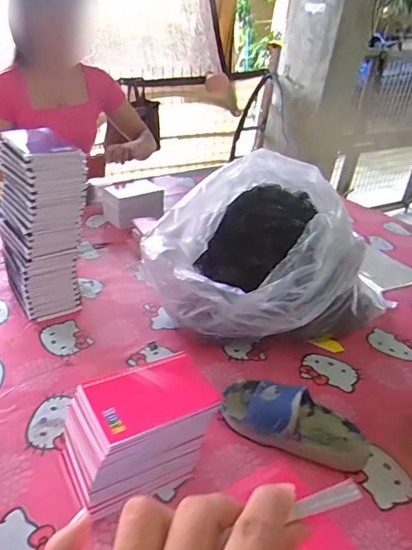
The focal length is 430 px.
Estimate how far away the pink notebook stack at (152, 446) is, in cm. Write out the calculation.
Opposite edges: (65, 461), (222, 399)
Actual size across the line of sight ≈ 18.4 cm
Size in the image = √((222 − 65)² + (461 − 399)²) = 169 px
Distance from the camera = focal length × actual size / size in the image = 430 × 18.4 / 169 = 46.8 cm
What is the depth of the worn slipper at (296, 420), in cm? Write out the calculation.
Opposite edges: (223, 396), (370, 446)
Actual size across the line of sight ≈ 19.5 cm
Size in the image = √((370 − 223)² + (446 − 396)²) = 155 px
Distance from the camera = focal length × actual size / size in the image = 430 × 19.5 / 155 = 54.1 cm
